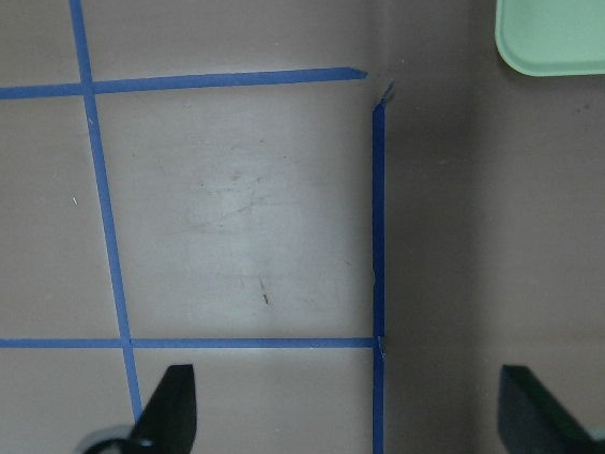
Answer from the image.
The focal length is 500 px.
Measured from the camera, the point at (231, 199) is 43 cm away.
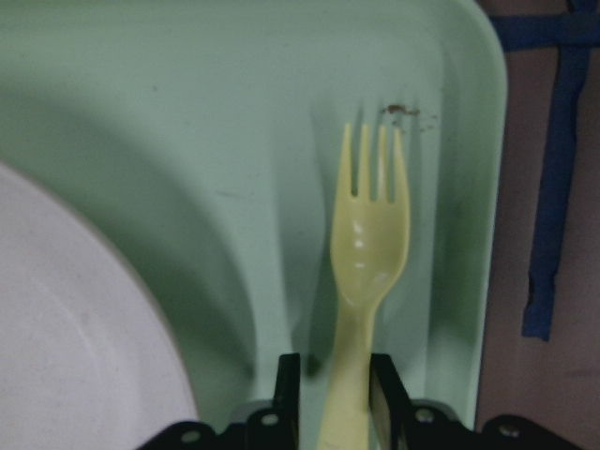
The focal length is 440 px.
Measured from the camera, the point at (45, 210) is 14 cm away.
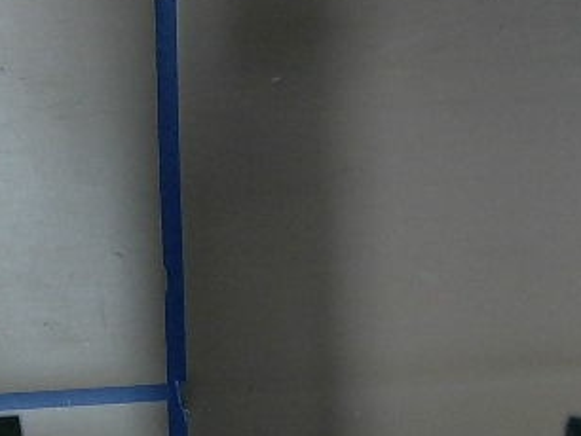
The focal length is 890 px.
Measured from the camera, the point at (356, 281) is 47 cm away.
